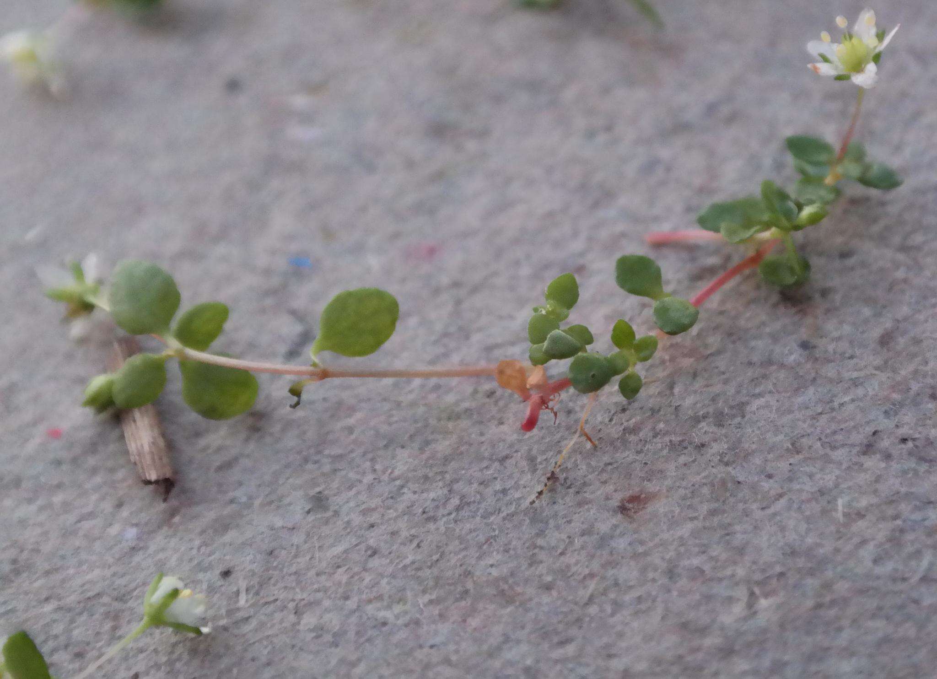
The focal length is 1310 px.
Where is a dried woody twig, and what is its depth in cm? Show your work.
Position in the image: (143, 431)
Edges: (117, 339), (164, 500)
Size in pixels = sqrt((164 - 117)**2 + (500 - 339)**2) = 168 px
Real size ~ 1.0 cm
Distance = focal length * real size / size in pixels = 1310 * 1.0 / 168 = 7.8 cm
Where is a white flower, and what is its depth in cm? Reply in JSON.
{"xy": [852, 51], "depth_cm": 8.1}
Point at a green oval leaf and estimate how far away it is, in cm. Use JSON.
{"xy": [357, 322], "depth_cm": 7.9}
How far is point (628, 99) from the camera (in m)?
0.101
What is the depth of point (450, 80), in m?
0.106
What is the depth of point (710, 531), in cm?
7.4
